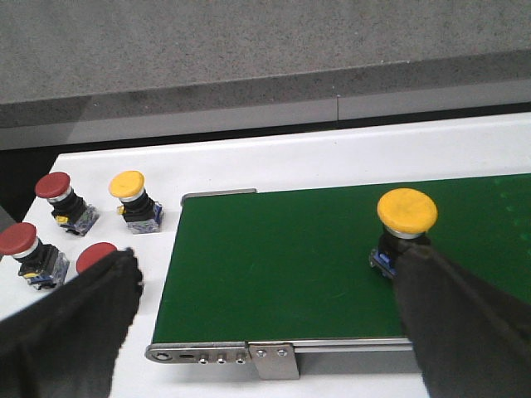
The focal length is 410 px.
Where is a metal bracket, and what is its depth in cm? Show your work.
Position in the image: (275, 362)
Edges: (254, 362), (296, 361)
Apparent size = √((296 - 254)² + (362 - 361)²) = 42 px
Real size ≈ 3.3 cm
Distance = focal length × real size / apparent size = 410 × 3.3 / 42 = 32.2 cm
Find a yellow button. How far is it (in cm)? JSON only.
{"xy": [406, 209], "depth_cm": 29.3}
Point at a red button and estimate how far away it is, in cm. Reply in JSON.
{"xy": [19, 236], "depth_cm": 40.1}
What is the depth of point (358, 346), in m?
0.297
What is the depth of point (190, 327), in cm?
32.1
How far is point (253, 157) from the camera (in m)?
0.542
